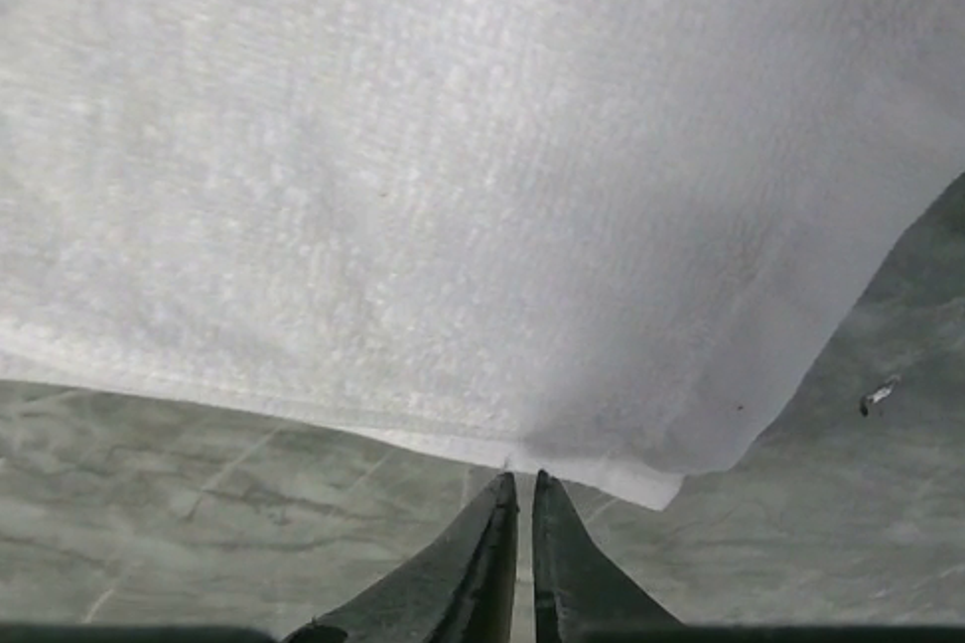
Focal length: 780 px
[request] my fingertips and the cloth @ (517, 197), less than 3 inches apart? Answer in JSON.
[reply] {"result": true}
